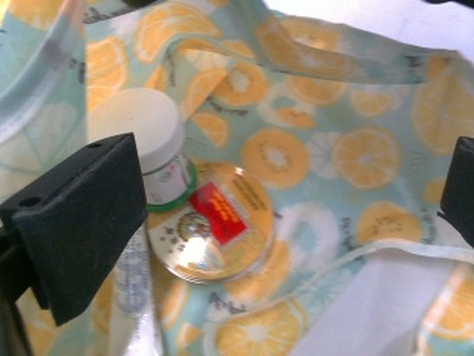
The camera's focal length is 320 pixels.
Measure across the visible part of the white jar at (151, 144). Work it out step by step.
Actual size ~ 6.1 cm
Edge pixels: (111, 98), (191, 190)
Apparent size = sqrt((191 - 111)**2 + (190 - 98)**2) = 122 px
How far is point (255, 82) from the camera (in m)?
0.259
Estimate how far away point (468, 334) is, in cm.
19.1
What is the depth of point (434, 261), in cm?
21.0
